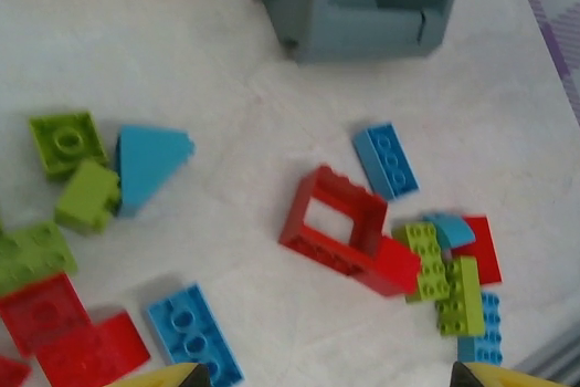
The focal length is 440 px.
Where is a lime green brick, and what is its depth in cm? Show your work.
Location: (22, 257)
Edge pixels: (5, 233), (27, 283)
Size in the image = √((27 − 5)² + (283 − 233)²) = 55 px
Actual size ≈ 2.8 cm
Distance = focal length × actual size ÷ size in the image = 440 × 2.8 ÷ 55 = 22.4 cm
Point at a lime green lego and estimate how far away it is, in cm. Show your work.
Location: (66, 138)
Edge pixels: (59, 115), (77, 167)
Size in the image = √((77 − 59)² + (167 − 115)²) = 55 px
Actual size ≈ 3.1 cm
Distance = focal length × actual size ÷ size in the image = 440 × 3.1 ÷ 55 = 24.8 cm
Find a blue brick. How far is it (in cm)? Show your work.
Location: (182, 320)
Edge pixels: (168, 357), (220, 332)
Size in the image = √((220 − 168)² + (357 − 332)²) = 58 px
Actual size ≈ 3.1 cm
Distance = focal length × actual size ÷ size in the image = 440 × 3.1 ÷ 58 = 23.5 cm
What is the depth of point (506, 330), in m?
0.411
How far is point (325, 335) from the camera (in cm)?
31.2
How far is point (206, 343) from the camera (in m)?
0.247
